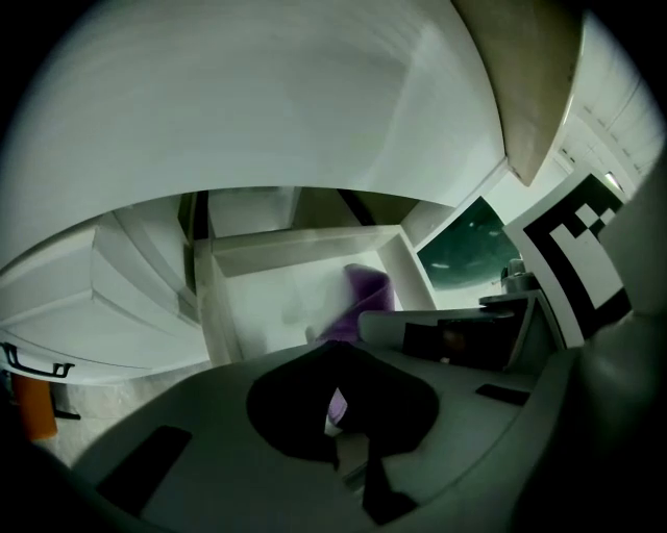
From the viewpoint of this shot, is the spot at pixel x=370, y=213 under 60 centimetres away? yes
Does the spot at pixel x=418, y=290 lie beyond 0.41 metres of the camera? no
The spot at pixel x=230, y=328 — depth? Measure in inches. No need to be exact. about 4 inches
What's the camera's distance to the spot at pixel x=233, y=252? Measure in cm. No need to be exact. about 11 centimetres
